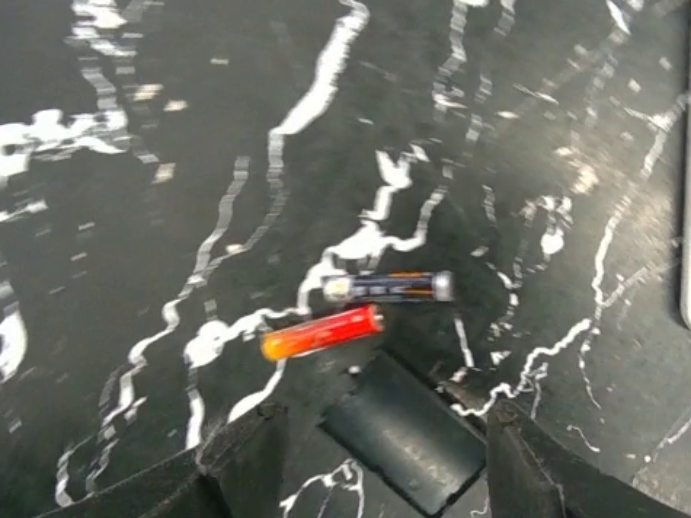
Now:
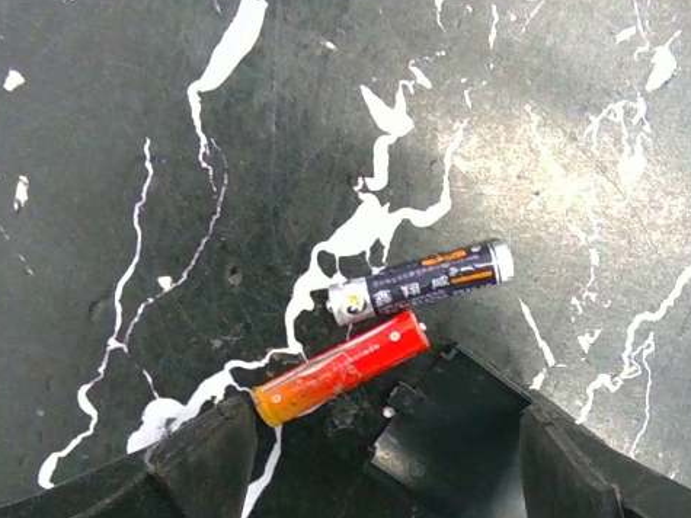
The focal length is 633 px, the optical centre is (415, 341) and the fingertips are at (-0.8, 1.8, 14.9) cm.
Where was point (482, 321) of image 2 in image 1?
[427, 324]
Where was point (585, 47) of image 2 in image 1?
[533, 154]
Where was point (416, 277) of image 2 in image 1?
[384, 283]
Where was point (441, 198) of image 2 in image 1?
[417, 235]
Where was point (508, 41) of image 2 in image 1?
[483, 141]
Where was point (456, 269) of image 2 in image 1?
[409, 284]
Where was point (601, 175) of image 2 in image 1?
[529, 243]
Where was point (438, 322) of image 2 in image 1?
[397, 317]
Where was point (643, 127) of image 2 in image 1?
[566, 217]
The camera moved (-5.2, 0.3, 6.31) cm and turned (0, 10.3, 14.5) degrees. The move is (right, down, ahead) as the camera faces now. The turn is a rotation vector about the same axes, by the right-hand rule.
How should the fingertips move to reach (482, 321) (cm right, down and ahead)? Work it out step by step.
Match in image 1: (427, 324)
Lens distortion: small
Corrected for the turn = (427, 324) rotated by (0, -10.3, -14.5) degrees = (309, 336)
Parallax in x = 309 - 482 = -173 px
Pixels from centre = 309 - 415 = -106 px
Depth = (focal length * move right - pixels from centre * move ahead) / parallax = (633 * (-5.2) - (-106) * 6.31) / (-173) = (-3291.6 - (-668.86)) / (-173) = -2622.74 / (-173) = 15.2 cm
Right of the camera = (x - centre x) * depth / focal length = (482 - 415) * 15.2 / 633 = 1.6 cm
Down from the camera = (y - centre y) * depth / focal length = (321 - 341) * 15.2 / 633 = -0.5 cm
Offset = (right, down, depth) - fingertips = (1.6, -0.5, 15.2) - (-0.8, 1.8, 14.9) = (2.4, -2.3, 0.3) cm
Between the fingers? no
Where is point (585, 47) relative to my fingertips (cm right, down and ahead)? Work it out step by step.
Match in image 1: (533, 154)
Lens distortion: small
Corrected for the turn = (533, 154) rotated by (0, -10.3, -14.5) degrees = (369, 147)
Parallax in x = 369 - 585 = -216 px
Pixels from centre = 369 - 415 = -46 px
Depth = (focal length * move right - pixels from centre * move ahead) / parallax = (633 * (-5.2) - (-46) * 6.31) / (-216) = (-3291.6 - (-290.26)) / (-216) = -3001.34 / (-216) = 13.9 cm
Right of the camera = (x - centre x) * depth / focal length = (585 - 415) * 13.9 / 633 = 3.7 cm
Down from the camera = (y - centre y) * depth / focal length = (47 - 341) * 13.9 / 633 = -6.5 cm
Offset = (right, down, depth) - fingertips = (3.7, -6.5, 13.9) - (-0.8, 1.8, 14.9) = (4.5, -8.3, -1.0) cm
Between the fingers? no
